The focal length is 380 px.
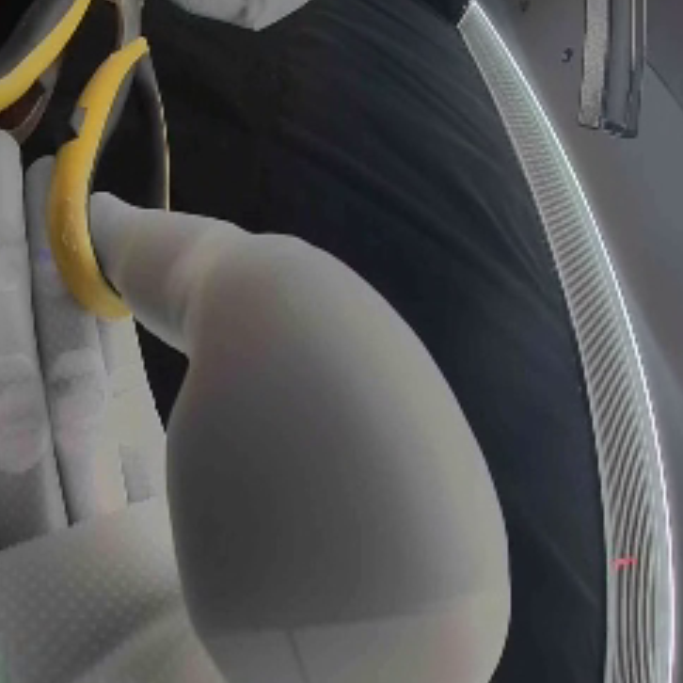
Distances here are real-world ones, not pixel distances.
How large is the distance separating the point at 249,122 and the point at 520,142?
1.400 m

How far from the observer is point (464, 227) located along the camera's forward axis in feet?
3.970

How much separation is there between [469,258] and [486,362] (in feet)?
0.879

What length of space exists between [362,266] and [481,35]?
1.794 m

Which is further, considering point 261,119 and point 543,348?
point 543,348

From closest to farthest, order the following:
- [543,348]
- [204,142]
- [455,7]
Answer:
[204,142], [543,348], [455,7]

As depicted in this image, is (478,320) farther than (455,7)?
No

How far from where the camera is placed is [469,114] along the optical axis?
1.597m

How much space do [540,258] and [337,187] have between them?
3.098 feet

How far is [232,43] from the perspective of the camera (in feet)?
3.147

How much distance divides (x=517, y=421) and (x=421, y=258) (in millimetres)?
453

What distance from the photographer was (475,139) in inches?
59.96

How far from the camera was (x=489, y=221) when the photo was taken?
4.323ft

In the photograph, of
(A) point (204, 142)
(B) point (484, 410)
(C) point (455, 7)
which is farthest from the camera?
(C) point (455, 7)

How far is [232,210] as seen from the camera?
30.17 inches

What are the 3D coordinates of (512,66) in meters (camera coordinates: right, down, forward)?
(0.960, -1.070, 1.749)

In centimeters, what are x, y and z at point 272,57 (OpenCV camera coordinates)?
(-16.8, -69.2, 102.5)

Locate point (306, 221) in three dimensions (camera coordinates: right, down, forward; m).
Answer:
(-0.076, -0.223, 0.871)

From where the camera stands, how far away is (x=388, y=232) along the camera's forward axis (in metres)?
1.011

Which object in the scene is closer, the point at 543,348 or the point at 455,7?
the point at 543,348

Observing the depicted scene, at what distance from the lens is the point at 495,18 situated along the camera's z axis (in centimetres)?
187.0

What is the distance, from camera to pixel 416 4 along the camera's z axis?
1842mm

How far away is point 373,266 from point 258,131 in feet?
1.297
